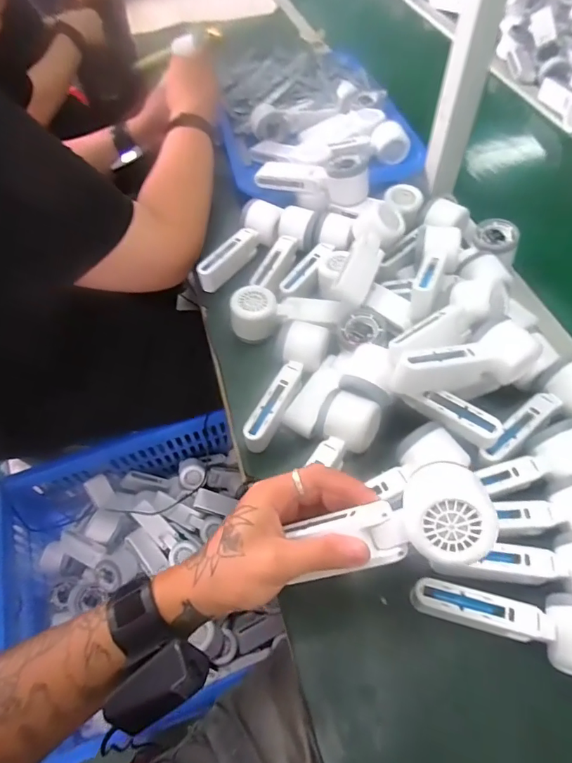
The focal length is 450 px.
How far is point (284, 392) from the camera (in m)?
0.49
